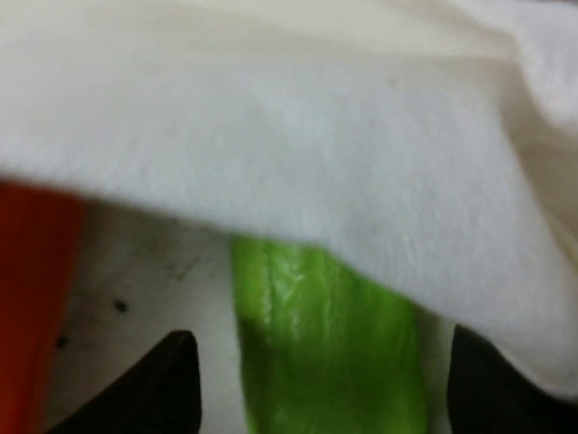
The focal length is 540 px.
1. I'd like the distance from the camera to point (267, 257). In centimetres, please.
The estimated depth of point (267, 257) from the camera is 13 cm.
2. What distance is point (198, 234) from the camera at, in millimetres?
Point (198, 234) sits 149 mm from the camera.
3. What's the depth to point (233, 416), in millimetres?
Point (233, 416) lies at roughly 145 mm from the camera.
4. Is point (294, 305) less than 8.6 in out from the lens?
yes
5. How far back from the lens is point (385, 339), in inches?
The estimated depth of point (385, 339) from the camera is 5 in.
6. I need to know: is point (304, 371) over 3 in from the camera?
yes
